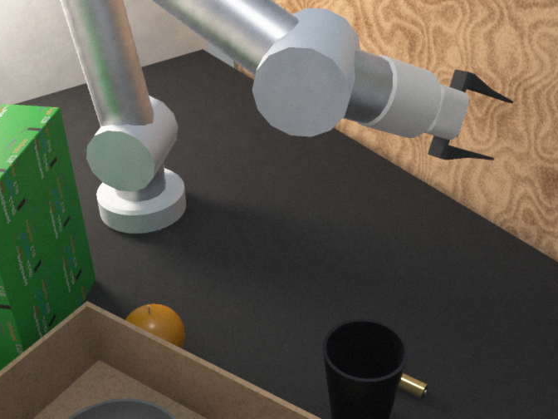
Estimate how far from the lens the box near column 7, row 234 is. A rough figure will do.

62 cm

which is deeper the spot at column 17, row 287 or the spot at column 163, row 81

the spot at column 163, row 81

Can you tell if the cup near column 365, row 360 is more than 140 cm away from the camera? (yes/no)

no

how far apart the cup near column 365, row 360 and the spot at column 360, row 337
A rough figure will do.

3 cm

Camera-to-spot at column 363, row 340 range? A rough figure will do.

65 cm

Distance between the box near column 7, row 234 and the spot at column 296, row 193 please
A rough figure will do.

43 cm

